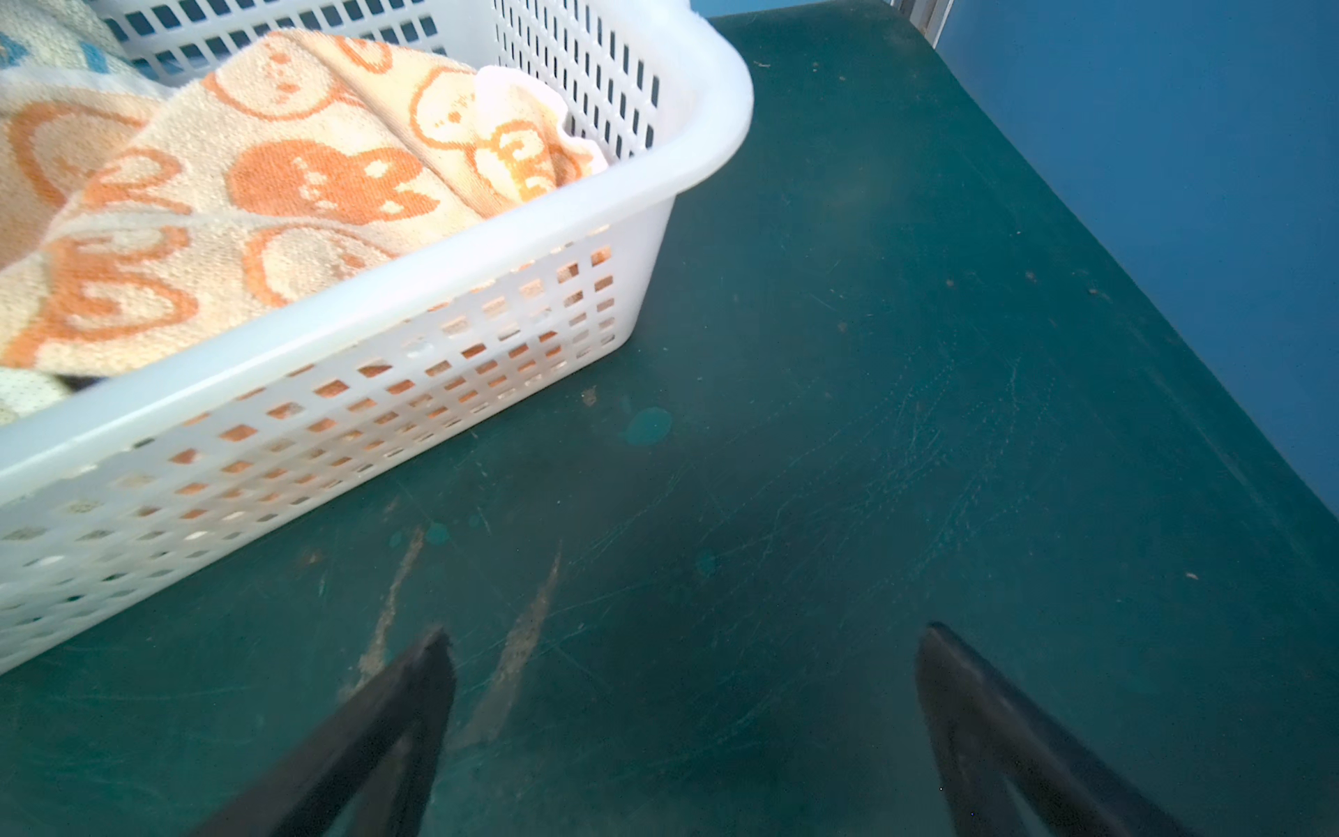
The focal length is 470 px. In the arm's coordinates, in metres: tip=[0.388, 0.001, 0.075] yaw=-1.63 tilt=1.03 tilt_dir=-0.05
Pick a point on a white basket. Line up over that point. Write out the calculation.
White basket: at (183, 457)
Going straight down, the gripper lands at: (669, 680)
Gap right in the image ≈ -0.117 m
Gap up in the image ≈ 0.042 m
Image right, in the arm's axes = (cos(yaw), sin(yaw)) = (cos(-1.63), sin(-1.63)) = (-0.059, -0.998)
Image up, in the arm's axes = (-sin(yaw), cos(yaw)) = (0.998, -0.059)
Move = gap right × image right + gap up × image up = -0.117 × (-0.059, -0.998) + 0.042 × (0.998, -0.059) = (0.049, 0.114) m
Goal = tip + move = (0.388, 0.001) + (0.049, 0.114) = (0.437, 0.115) m
Distance to move = √(0.049² + 0.114²) = 0.124 m
Lined up before the move (within 0.02 m)? 0.124 ≥ 0.02, so no
